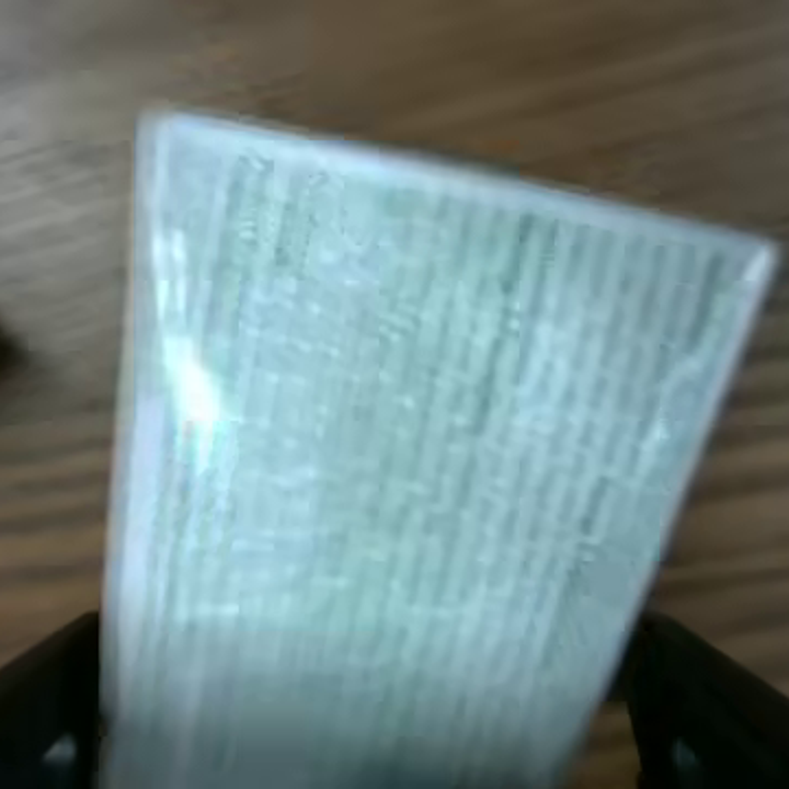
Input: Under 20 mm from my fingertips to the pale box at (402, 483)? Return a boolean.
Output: false
